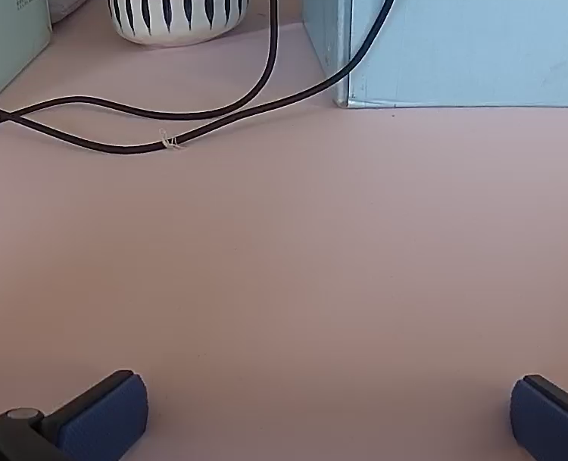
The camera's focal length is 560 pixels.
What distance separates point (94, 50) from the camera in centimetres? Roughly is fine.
The camera sees point (94, 50) at a depth of 41 cm.
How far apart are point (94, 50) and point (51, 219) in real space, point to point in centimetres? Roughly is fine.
Point (94, 50) and point (51, 219) sit about 23 cm from each other.
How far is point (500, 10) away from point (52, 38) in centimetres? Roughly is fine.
Point (52, 38) lies at a distance from point (500, 10) of about 36 cm.
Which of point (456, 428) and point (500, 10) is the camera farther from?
Of point (456, 428) and point (500, 10), the one with the larger depth is point (500, 10).
